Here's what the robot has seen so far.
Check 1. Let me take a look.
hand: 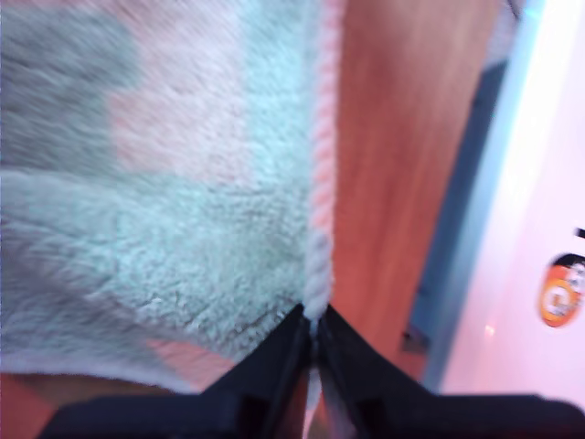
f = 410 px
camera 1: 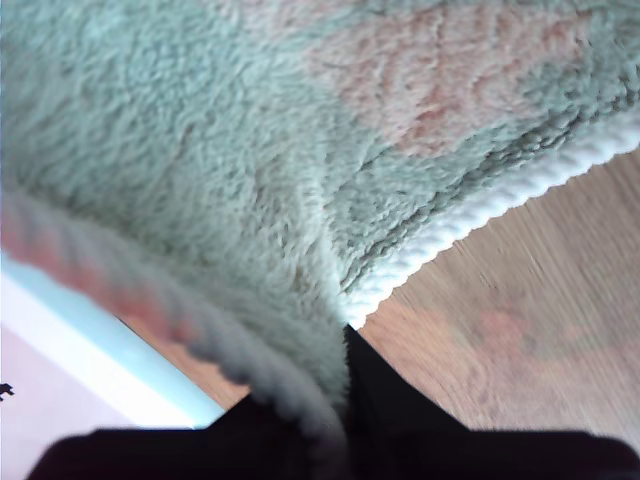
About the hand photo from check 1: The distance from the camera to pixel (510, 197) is 24.6 cm.
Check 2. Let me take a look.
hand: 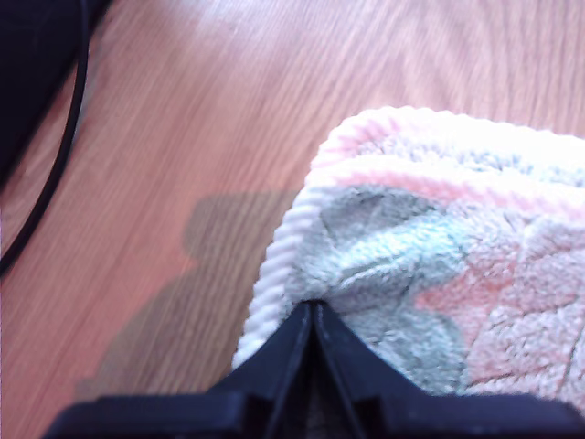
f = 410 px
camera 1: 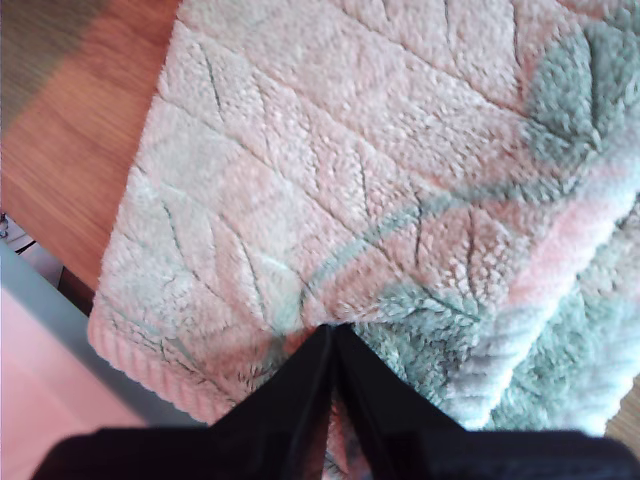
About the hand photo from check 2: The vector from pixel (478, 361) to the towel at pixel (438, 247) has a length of 3.4 cm.
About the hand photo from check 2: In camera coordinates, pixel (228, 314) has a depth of 14.7 cm.
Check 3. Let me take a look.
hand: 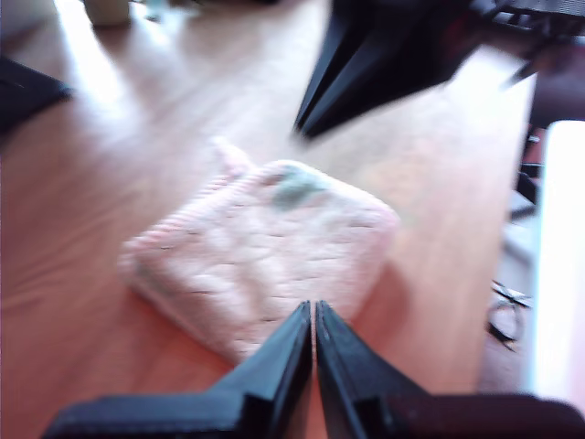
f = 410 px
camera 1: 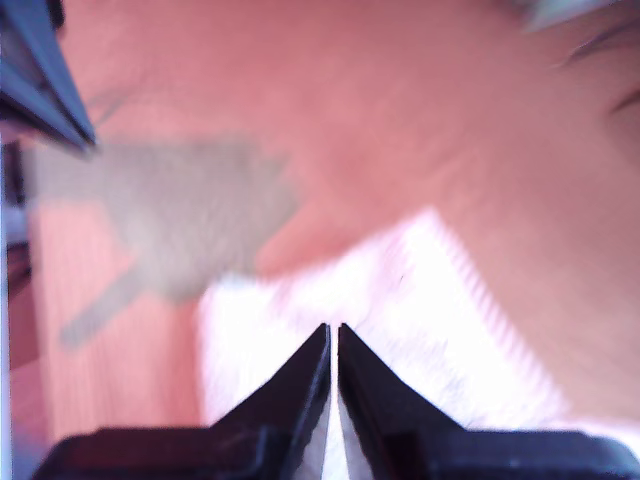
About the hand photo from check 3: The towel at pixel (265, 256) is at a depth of 28.7 cm.
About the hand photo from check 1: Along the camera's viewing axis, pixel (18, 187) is 17.2 cm out.
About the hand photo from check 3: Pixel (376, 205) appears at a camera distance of 31.6 cm.
